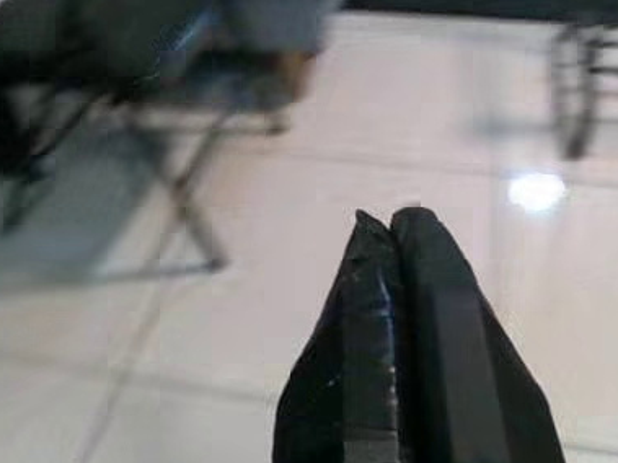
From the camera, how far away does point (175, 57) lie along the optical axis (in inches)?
38.65

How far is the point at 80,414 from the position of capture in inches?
40.62

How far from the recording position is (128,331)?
3.715 feet

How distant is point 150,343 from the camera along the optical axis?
3.656 ft

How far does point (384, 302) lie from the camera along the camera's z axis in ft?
0.25

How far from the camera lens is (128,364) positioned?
3.565 feet

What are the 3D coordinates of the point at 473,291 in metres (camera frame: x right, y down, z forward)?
(0.019, 0.007, 0.079)

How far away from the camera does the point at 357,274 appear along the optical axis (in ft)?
0.27

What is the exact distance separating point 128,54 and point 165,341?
1.514 feet

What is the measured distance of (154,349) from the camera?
1.11 m

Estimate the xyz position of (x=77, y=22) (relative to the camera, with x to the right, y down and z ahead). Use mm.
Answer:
(-318, -288, 910)

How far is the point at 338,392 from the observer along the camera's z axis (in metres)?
0.07

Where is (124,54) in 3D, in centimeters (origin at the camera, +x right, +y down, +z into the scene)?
(-26.7, -25.7, 96.3)

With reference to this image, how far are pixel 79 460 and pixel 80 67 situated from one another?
22.06 inches
